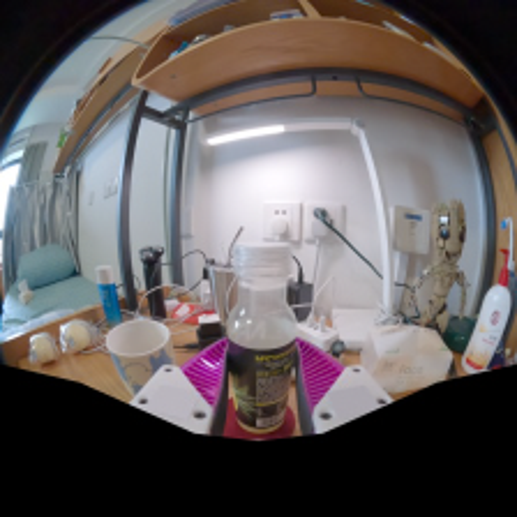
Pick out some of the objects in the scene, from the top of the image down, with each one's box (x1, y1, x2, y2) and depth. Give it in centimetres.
- white desk lamp: [208, 120, 395, 312]; 27.5 cm
- black power adapter: [286, 256, 314, 321]; 33.5 cm
- metal cup: [210, 265, 238, 325]; 34.1 cm
- blue spray can: [95, 265, 122, 328]; 28.6 cm
- black power adapter: [196, 316, 226, 349]; 29.1 cm
- white paper cup: [106, 319, 173, 395]; 20.7 cm
- white power strip: [298, 321, 339, 351]; 29.1 cm

